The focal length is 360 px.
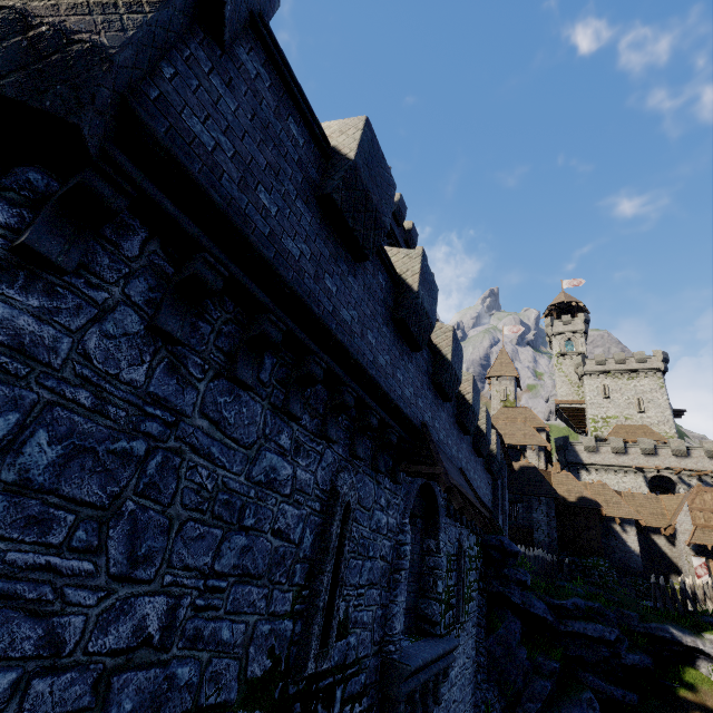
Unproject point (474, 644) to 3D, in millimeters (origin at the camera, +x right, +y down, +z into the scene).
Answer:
(4544, 11133, 13781)

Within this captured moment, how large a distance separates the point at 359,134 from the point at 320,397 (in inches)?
159

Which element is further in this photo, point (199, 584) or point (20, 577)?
point (199, 584)

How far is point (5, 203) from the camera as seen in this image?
2.51m

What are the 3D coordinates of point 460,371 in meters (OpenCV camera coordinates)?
(3.08, 0.44, 10.54)

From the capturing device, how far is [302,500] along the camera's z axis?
4.98m

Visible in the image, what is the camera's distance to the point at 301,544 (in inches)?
193

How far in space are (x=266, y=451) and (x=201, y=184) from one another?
3000 millimetres

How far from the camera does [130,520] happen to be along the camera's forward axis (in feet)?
9.66

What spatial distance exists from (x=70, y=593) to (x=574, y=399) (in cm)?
6739

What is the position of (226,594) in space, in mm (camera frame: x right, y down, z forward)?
(-1362, 2497, 3742)

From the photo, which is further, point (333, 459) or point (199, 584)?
point (333, 459)

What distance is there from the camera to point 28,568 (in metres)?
2.36

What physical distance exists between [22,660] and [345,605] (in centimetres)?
453

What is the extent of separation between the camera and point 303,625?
479 centimetres

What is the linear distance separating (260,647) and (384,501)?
373 centimetres

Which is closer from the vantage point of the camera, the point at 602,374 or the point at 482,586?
the point at 482,586

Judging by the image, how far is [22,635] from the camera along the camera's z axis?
231cm

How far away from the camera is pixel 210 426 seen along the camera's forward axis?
370 cm

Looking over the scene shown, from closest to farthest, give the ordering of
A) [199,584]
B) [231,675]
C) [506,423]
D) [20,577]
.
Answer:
[20,577] → [199,584] → [231,675] → [506,423]

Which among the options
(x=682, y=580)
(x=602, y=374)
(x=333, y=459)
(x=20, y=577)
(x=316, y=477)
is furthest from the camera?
(x=602, y=374)

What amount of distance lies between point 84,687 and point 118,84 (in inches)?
173

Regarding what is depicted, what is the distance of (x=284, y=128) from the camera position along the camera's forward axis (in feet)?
14.8
